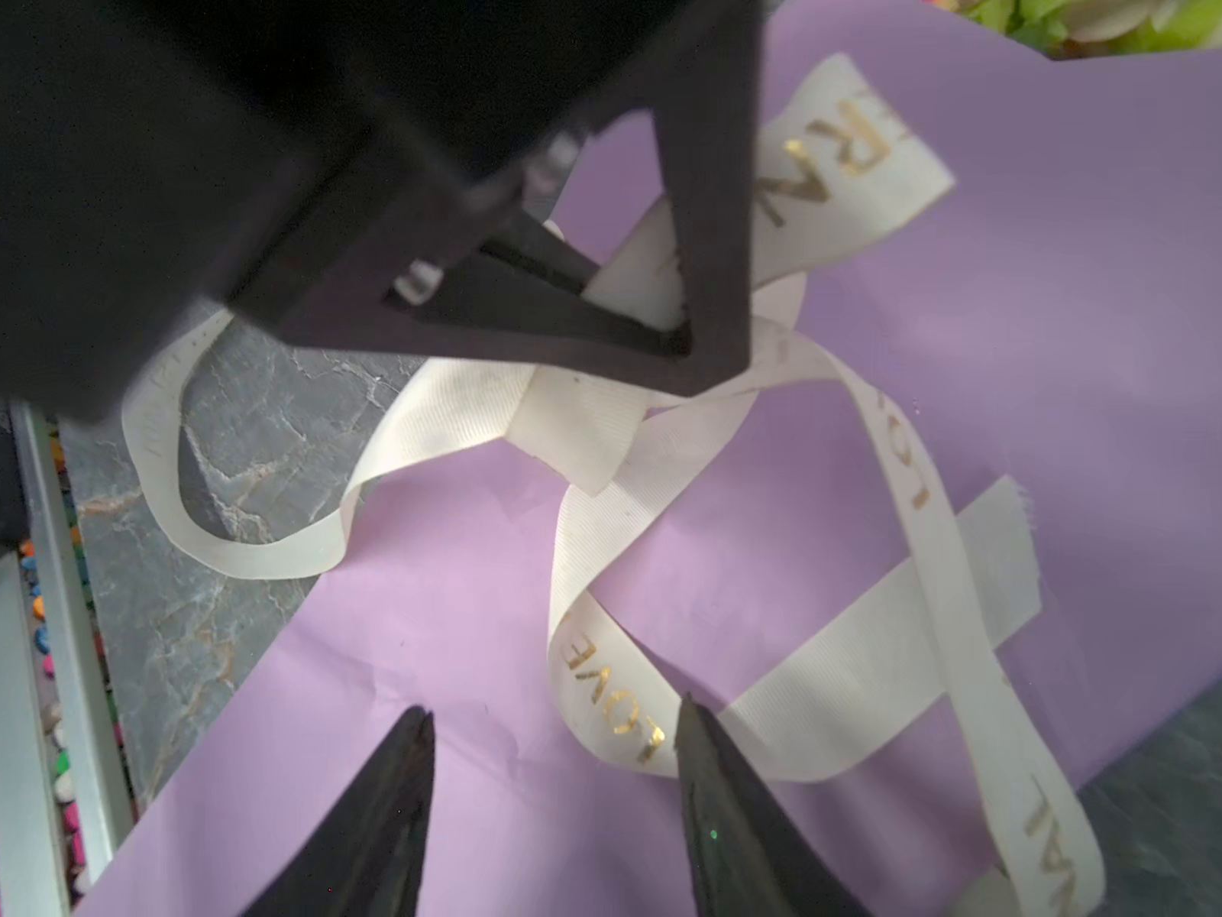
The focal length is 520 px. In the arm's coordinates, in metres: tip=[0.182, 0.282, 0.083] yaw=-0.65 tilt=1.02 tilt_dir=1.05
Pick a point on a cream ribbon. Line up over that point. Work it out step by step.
Cream ribbon: at (848, 176)
Going straight down, the gripper lands at: (584, 744)
Gap right in the image ~ 0.054 m
Gap up in the image ~ 0.058 m
Image right, in the arm's axes = (cos(yaw), sin(yaw)) = (cos(-0.65), sin(-0.65)) = (0.796, -0.605)
Image up, in the arm's axes = (-sin(yaw), cos(yaw)) = (0.605, 0.796)
Move = gap right * image right + gap up * image up = 0.054 * (0.796, -0.605) + 0.058 * (0.605, 0.796) = (0.078, 0.013) m
Goal = tip + move = (0.182, 0.282) + (0.078, 0.013) = (0.260, 0.295) m
Distance to move = sqrt(0.078**2 + 0.013**2) = 0.079 m
Lined up already (within 0.02 m)? 0.079 >= 0.02, so no
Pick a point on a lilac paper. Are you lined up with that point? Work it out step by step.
Lilac paper: at (1098, 374)
Going straight down, the gripper lands at: (584, 744)
Gap right in the image ~ 0.153 m
Gap up in the image ~ 0.085 m
Image right, in the arm's axes = (cos(yaw), sin(yaw)) = (cos(-0.65), sin(-0.65)) = (0.796, -0.605)
Image up, in the arm's axes = (-sin(yaw), cos(yaw)) = (0.605, 0.796)
Move = gap right * image right + gap up * image up = 0.153 * (0.796, -0.605) + 0.085 * (0.605, 0.796) = (0.173, -0.025) m
Goal = tip + move = (0.182, 0.282) + (0.173, -0.025) = (0.355, 0.257) m
Distance to move = sqrt(0.173**2 + (-0.025)**2) = 0.175 m
Lined up (within 0.02 m)? 0.175 >= 0.02, so no
